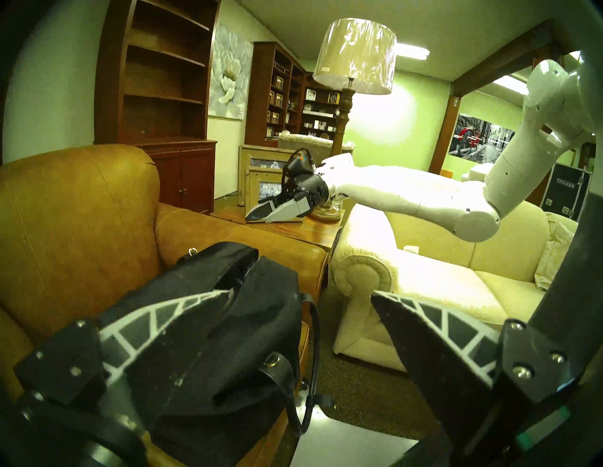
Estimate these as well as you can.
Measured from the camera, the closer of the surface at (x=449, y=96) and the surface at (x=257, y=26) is the surface at (x=257, y=26).
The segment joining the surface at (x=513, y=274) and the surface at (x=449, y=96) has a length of 421 centimeters.
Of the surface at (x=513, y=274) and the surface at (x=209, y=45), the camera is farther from the surface at (x=209, y=45).
